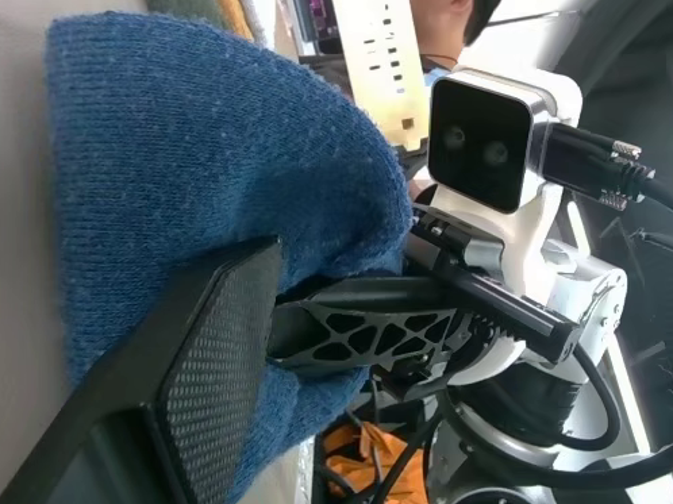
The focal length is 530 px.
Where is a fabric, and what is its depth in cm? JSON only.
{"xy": [197, 143], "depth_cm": 8.3}
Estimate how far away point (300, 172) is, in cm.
10.2
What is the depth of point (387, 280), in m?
0.138
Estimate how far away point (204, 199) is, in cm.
8.6
